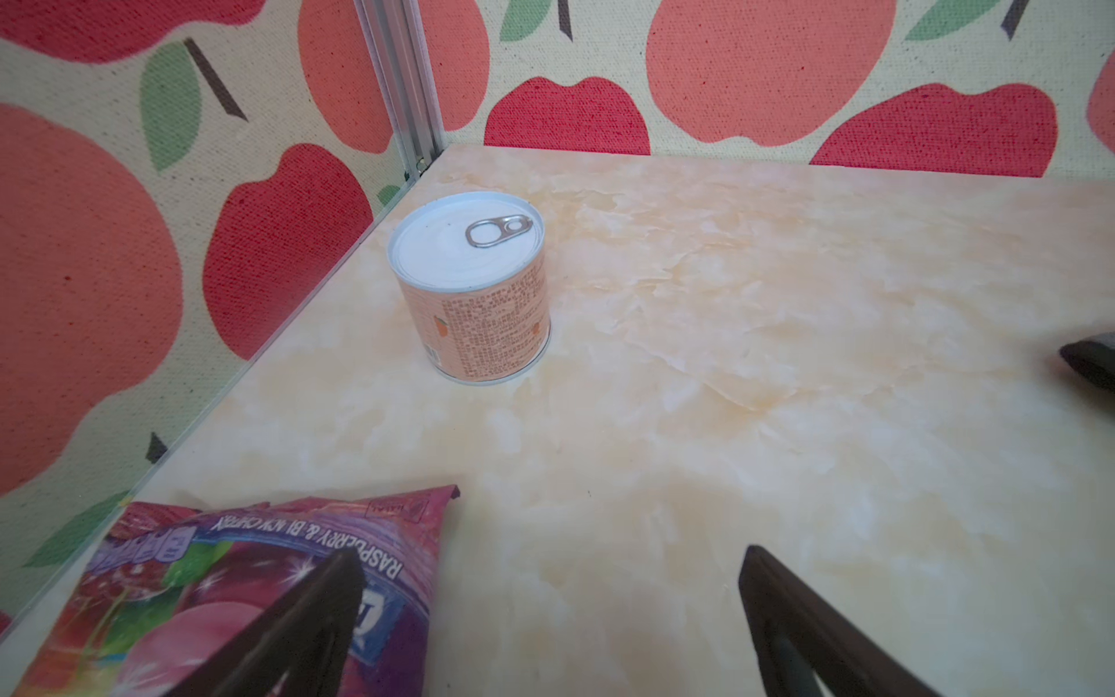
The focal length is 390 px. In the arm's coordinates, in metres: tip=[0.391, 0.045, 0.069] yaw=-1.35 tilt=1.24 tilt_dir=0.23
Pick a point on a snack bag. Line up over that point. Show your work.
Snack bag: at (181, 568)
Spot straight below the gripper: (557, 617)
Gap right in the image ≈ -0.126 m
Gap up in the image ≈ 0.010 m
Image right, in the arm's axes = (cos(yaw), sin(yaw)) = (cos(-1.35), sin(-1.35)) = (0.219, -0.976)
Image up, in the arm's axes = (-sin(yaw), cos(yaw)) = (0.976, 0.219)
Move = gap right · image right + gap up · image up = -0.126 · (0.219, -0.976) + 0.010 · (0.976, 0.219) = (-0.018, 0.125) m
Target = tip + move = (0.391, 0.045) + (-0.018, 0.125) = (0.373, 0.170) m
Length of the move = √((-0.018)² + 0.125²) = 0.126 m
Lined up before the move (within 0.02 m)? 0.126 ≥ 0.02, so no
